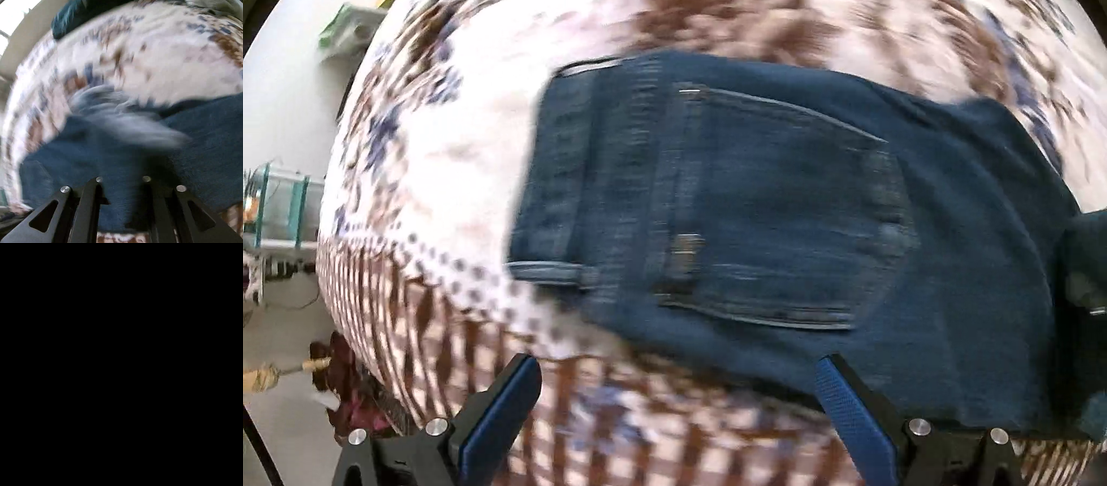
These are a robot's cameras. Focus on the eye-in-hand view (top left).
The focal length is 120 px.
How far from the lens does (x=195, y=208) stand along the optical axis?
0.169 feet

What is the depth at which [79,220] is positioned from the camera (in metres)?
0.046

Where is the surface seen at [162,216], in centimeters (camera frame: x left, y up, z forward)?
(-2.5, -5.9, 5.1)

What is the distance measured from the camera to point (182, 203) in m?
0.058

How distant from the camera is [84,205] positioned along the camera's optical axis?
0.061m

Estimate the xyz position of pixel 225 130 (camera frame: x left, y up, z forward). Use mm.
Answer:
(-147, -11, 114)

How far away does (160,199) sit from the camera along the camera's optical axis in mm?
66

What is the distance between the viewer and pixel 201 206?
50 millimetres

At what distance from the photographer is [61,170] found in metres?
0.180

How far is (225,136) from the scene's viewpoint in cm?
11.2

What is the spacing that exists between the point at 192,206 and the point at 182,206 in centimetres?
1.1

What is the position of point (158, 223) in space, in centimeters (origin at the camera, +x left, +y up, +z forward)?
(-2.1, -5.9, 4.5)

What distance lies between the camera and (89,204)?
0.062 m
